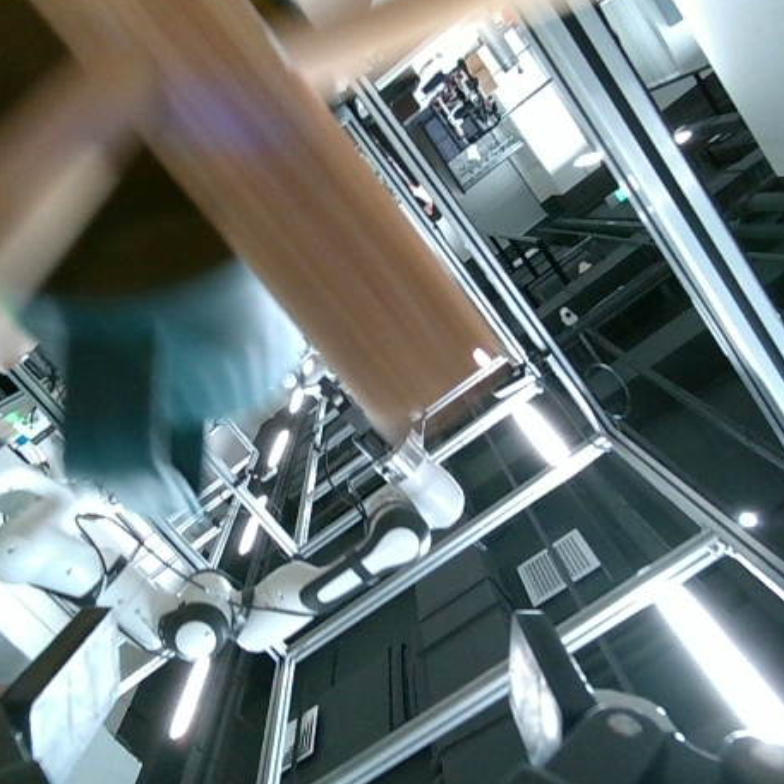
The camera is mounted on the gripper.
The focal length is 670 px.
the blurred cup at (150, 392) left-right offset: Left by 4 cm
